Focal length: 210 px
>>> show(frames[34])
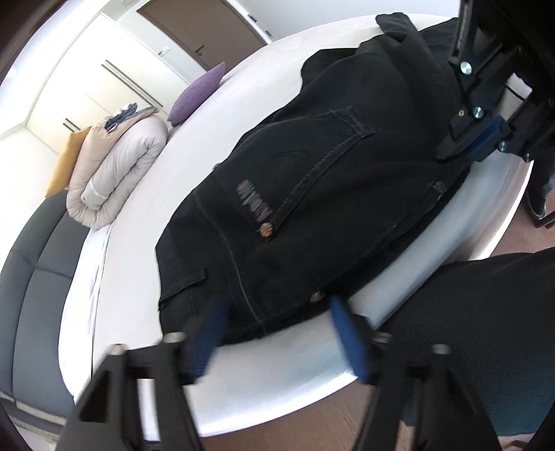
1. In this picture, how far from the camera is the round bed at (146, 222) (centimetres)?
approximately 51.4 cm
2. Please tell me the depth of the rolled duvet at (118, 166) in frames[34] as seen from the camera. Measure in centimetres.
approximately 90.2 cm
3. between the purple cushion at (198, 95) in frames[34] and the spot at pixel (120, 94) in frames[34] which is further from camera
the spot at pixel (120, 94) in frames[34]
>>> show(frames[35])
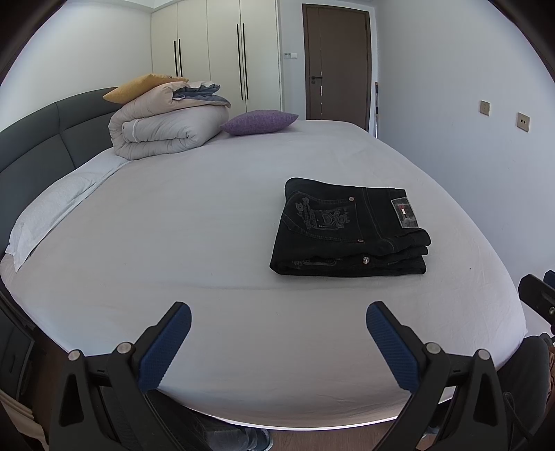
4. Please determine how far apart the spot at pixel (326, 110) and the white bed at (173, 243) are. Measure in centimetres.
approximately 329.2 cm
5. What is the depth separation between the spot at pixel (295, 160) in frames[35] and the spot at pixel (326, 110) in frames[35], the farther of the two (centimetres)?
approximately 206.9 cm
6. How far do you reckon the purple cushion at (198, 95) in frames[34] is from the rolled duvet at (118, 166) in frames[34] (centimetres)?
approximately 61.3 cm
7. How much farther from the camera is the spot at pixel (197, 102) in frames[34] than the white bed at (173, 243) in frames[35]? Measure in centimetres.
58.4 cm
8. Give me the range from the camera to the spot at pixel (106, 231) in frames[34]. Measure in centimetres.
approximately 106.9 cm
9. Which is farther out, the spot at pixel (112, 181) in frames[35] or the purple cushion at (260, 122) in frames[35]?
the purple cushion at (260, 122) in frames[35]
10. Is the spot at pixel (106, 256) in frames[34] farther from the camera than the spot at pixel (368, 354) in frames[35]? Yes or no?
yes
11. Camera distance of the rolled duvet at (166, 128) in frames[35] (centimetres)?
approximately 95.6 cm
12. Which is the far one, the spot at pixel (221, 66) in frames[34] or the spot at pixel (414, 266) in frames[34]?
the spot at pixel (221, 66) in frames[34]
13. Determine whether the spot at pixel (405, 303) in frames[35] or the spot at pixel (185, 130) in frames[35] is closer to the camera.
the spot at pixel (405, 303) in frames[35]
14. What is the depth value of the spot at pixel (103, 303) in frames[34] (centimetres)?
approximately 52.3 cm
